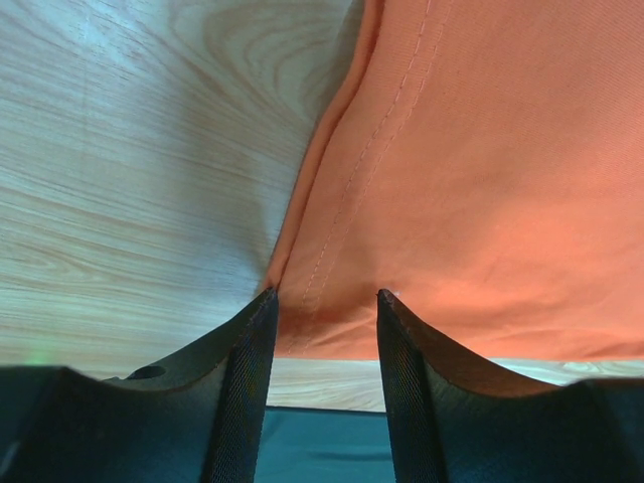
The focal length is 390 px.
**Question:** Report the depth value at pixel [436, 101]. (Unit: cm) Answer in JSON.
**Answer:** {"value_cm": 10.7}

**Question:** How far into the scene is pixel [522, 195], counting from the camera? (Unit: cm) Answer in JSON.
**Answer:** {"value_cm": 13.6}

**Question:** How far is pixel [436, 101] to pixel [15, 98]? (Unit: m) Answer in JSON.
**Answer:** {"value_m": 0.103}

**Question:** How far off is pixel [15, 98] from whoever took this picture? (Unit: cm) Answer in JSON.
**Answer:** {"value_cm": 8.9}

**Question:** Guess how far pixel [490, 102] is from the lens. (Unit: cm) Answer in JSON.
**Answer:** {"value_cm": 11.0}

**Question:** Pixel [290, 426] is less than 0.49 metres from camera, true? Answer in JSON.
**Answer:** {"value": true}

